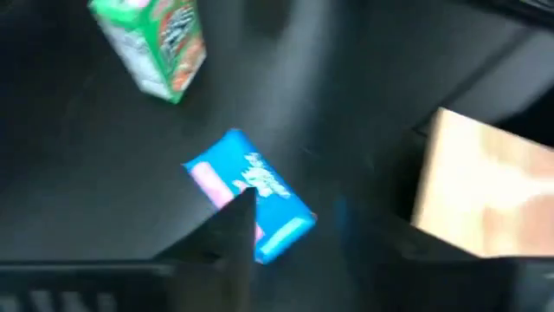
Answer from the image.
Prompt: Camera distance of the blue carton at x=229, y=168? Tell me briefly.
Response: Around 16.5 cm.

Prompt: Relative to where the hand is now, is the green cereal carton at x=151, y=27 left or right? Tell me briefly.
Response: Hmm, left.

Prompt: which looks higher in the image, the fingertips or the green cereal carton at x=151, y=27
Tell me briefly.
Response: In the image, the green cereal carton at x=151, y=27 appears higher than the fingertips.

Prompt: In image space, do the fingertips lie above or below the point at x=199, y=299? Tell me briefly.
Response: In the shot, the fingertips are above the point at x=199, y=299.

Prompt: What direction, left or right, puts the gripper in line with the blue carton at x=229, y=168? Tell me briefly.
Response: Going by the photo, left.

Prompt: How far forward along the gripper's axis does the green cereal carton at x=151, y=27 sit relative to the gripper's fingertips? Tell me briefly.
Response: 15.3 cm.

